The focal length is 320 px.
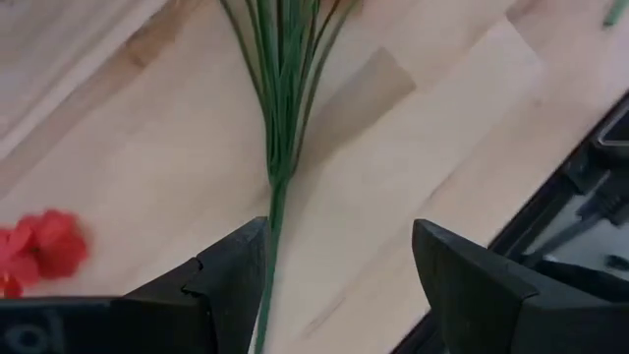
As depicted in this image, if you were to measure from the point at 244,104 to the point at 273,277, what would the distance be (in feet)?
0.32

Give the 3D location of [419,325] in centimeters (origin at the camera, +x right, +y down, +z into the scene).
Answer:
(6.4, 9.1, 19.6)

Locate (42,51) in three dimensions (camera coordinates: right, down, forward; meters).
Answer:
(-0.135, -0.063, 0.156)

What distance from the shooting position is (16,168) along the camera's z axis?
0.16m

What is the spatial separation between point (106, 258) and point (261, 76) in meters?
0.13

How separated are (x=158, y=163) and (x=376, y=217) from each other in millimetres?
124

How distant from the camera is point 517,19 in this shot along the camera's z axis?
191mm

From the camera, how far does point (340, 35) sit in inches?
6.92

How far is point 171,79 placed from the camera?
6.50 inches

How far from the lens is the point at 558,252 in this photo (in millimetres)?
181

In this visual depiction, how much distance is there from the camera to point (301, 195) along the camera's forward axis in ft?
0.59

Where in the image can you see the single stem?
(270, 247)

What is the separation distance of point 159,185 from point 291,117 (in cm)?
7.9

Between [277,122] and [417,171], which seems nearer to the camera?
[277,122]

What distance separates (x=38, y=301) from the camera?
0.114ft

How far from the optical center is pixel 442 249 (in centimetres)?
8.8

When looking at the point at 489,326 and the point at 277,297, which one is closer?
the point at 489,326

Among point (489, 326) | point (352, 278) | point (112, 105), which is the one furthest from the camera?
point (352, 278)
